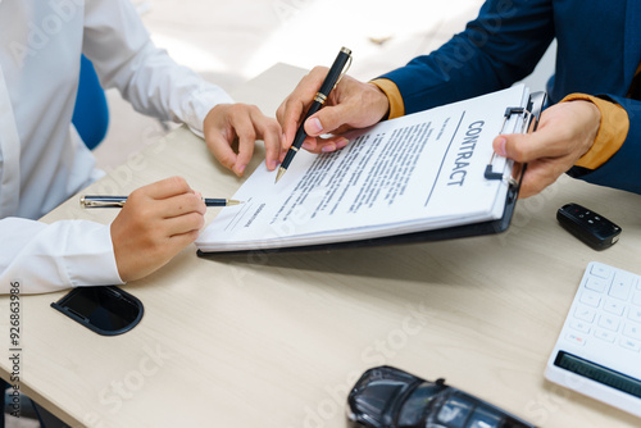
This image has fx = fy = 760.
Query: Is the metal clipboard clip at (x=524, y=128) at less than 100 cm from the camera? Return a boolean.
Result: true
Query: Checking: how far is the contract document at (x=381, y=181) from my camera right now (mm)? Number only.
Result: 639
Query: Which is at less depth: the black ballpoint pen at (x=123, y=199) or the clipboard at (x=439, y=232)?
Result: clipboard
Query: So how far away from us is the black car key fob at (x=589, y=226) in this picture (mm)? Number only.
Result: 680
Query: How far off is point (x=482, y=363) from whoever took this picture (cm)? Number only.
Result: 59.2
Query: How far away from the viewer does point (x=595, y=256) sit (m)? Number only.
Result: 0.667
